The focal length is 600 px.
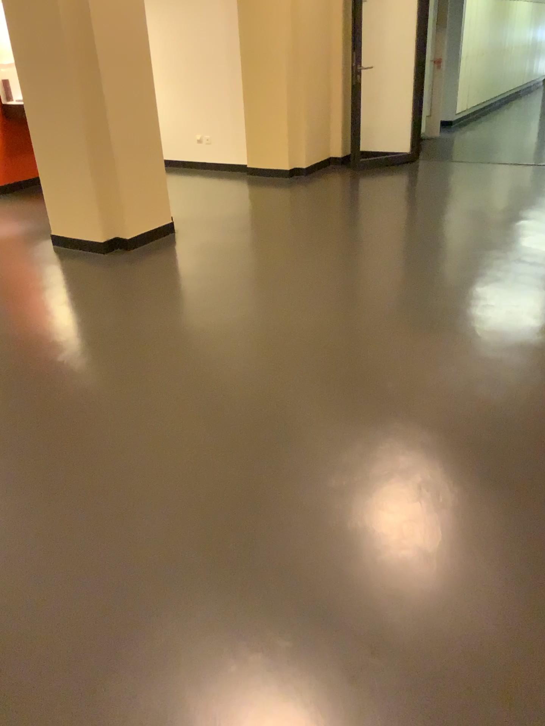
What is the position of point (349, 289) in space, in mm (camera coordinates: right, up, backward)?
(485, 410, -3723)

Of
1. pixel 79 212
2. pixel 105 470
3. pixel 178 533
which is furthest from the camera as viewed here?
pixel 79 212

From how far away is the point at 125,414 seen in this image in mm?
2594

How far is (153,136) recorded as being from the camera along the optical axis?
4617mm

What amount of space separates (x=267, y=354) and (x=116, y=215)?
2160 mm

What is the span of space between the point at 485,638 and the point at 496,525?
1.40ft

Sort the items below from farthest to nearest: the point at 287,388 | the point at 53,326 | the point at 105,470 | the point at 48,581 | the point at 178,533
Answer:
the point at 53,326 > the point at 287,388 > the point at 105,470 > the point at 178,533 > the point at 48,581

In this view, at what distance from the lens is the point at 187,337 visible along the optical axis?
3234 mm

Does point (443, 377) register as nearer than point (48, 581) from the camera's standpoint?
No

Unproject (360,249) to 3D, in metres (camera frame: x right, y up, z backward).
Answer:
(0.65, 0.78, -4.39)

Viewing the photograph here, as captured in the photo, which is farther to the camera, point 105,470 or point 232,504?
point 105,470

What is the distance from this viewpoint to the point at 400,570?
1.76 m

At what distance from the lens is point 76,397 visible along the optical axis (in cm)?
274

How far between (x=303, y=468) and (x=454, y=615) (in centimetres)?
75

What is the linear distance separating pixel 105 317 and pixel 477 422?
7.16 ft

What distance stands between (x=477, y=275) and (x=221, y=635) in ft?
9.68

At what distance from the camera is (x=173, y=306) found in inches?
142

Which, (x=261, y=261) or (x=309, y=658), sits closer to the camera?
(x=309, y=658)

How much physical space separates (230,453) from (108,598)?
735mm

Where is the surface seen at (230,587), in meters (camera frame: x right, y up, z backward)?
(-0.12, -0.67, -1.73)

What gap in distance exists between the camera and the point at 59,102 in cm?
416

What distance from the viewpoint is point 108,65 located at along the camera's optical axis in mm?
4090

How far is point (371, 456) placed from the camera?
2.24 m
